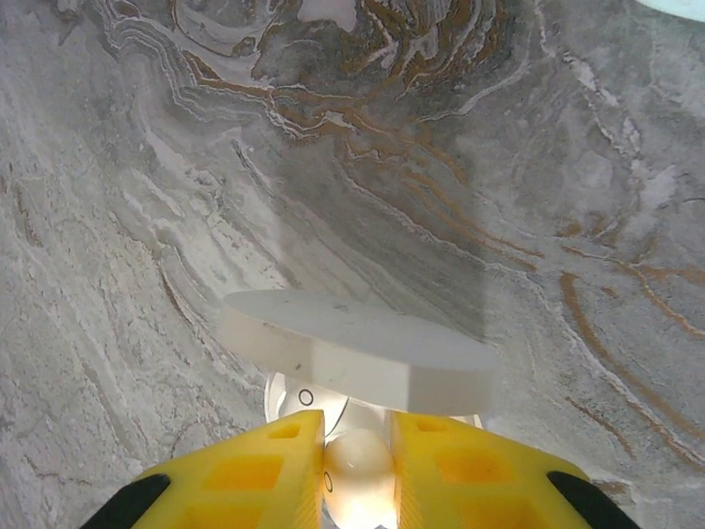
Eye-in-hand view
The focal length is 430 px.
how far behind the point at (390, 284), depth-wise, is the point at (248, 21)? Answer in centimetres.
2.2
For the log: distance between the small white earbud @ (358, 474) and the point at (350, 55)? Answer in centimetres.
11.2
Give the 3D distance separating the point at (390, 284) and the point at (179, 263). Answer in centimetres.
8.2
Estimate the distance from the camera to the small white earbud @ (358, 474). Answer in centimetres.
8.1
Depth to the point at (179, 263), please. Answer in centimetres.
15.6
